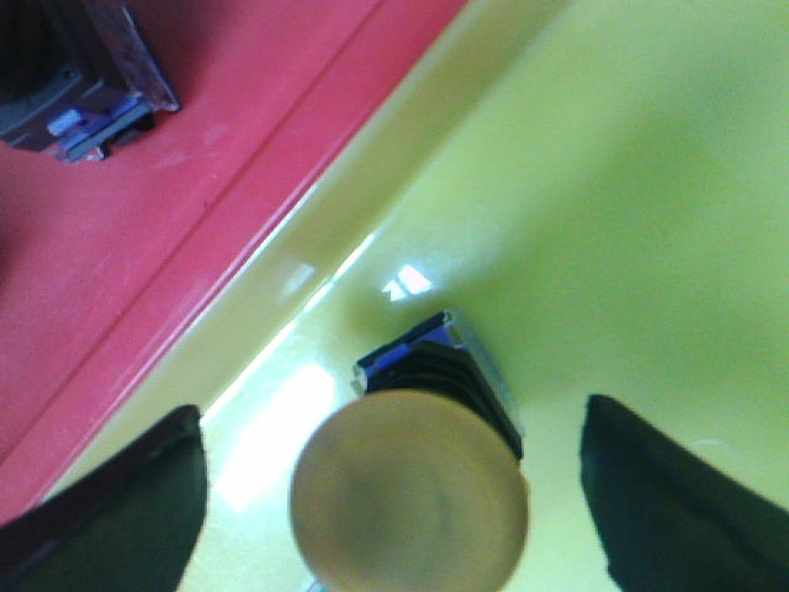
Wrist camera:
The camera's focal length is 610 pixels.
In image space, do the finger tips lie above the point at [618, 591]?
yes
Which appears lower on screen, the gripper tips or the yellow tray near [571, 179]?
the gripper tips
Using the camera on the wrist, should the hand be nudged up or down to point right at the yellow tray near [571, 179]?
up
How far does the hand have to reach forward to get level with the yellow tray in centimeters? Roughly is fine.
6
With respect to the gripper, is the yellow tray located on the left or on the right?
right
